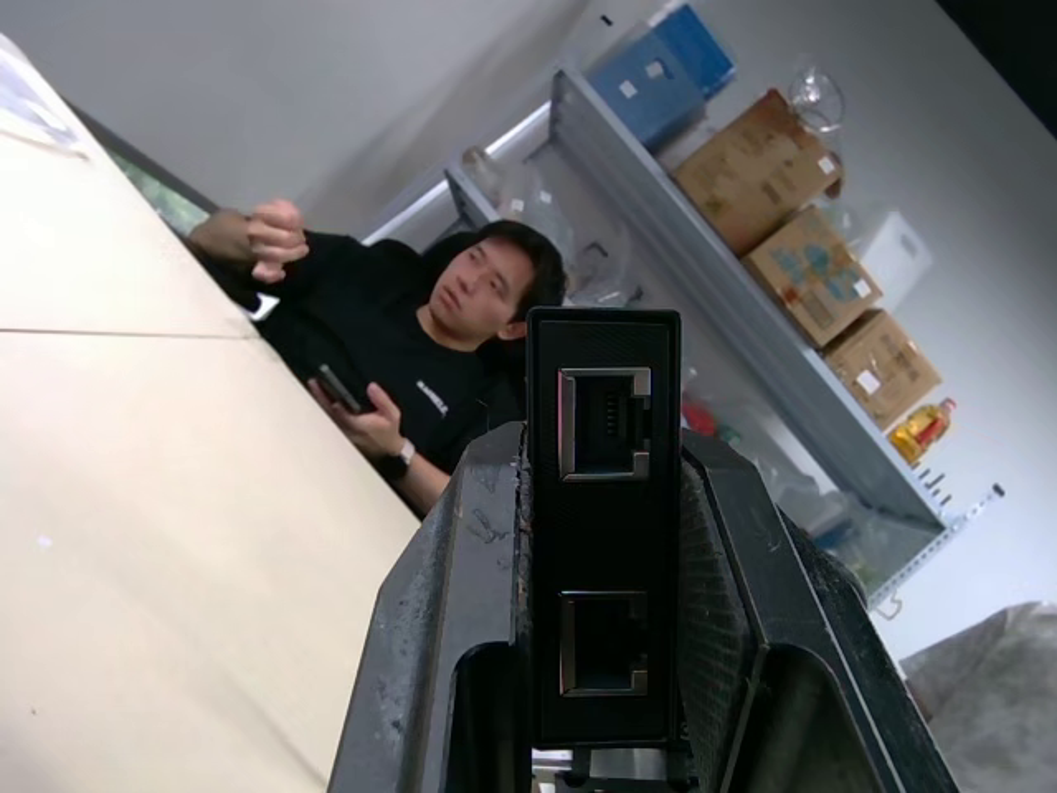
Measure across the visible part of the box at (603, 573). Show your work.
Actual span ≈ 5.7 cm
Edges: (599, 308), (606, 748)
Span in the image = sqrt((606 - 599)^2 + (748 - 308)^2) = 440 px
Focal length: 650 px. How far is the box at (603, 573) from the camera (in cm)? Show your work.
Depth = focal length * actual span / span in the image = 650 * 5.7 / 440 = 8.4 cm
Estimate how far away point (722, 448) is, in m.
0.086
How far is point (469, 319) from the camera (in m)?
1.078
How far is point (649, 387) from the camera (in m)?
0.086
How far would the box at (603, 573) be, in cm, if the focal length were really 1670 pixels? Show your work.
Depth = focal length * actual span / span in the image = 1670 * 5.7 / 440 = 21.6 cm
